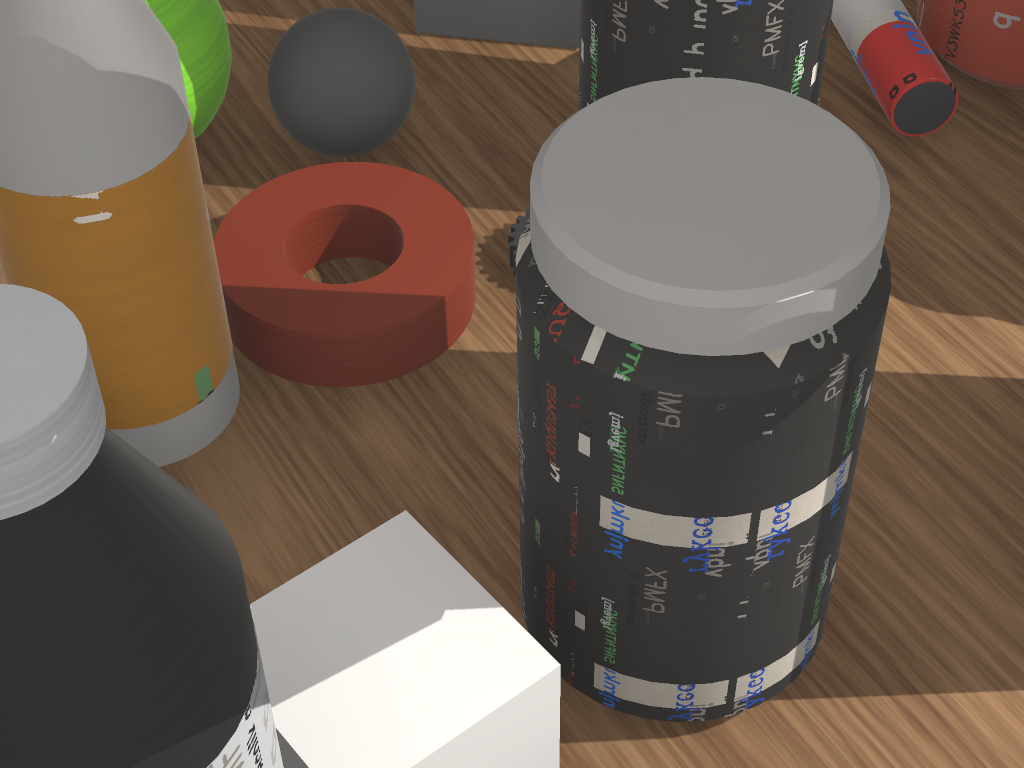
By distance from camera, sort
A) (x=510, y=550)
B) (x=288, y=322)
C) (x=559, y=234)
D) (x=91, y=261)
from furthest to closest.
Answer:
1. (x=288, y=322)
2. (x=510, y=550)
3. (x=91, y=261)
4. (x=559, y=234)

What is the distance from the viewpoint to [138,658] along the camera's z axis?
22.9 cm

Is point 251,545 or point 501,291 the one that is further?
point 501,291

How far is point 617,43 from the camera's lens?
45.0cm

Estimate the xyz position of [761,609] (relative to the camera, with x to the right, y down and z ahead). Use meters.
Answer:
(0.049, 0.045, 0.337)

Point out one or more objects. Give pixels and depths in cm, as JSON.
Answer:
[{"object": "jar", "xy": [693, 388], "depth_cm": 28.9}]

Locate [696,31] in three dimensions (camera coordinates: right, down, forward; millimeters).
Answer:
(47, -90, 435)

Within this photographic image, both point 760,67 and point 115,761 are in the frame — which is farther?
point 760,67

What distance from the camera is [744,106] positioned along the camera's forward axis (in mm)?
313

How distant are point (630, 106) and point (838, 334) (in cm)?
5.8

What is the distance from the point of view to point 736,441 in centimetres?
29.8

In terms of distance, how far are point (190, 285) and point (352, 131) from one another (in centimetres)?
10.7

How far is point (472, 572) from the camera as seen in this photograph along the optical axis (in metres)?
0.396

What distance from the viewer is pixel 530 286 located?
12.07 inches

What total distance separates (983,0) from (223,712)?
0.353 meters

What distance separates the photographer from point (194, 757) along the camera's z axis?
244mm

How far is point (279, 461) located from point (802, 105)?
0.559 ft

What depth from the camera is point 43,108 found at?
34.5cm
